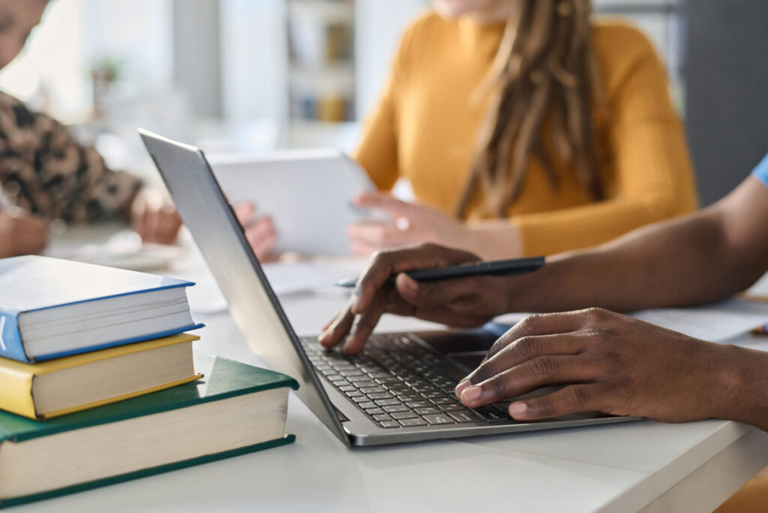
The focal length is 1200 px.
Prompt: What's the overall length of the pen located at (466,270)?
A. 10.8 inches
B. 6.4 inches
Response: B.

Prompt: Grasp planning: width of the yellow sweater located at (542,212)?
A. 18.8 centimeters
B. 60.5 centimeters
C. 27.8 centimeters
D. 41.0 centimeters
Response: D.

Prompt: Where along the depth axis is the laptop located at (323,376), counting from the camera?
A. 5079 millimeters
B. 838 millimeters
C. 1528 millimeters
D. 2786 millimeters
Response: B.

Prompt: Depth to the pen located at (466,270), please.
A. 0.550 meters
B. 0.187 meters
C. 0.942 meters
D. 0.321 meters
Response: C.

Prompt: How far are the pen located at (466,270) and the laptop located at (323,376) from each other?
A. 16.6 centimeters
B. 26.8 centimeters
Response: A.

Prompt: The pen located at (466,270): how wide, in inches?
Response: 0.4 inches

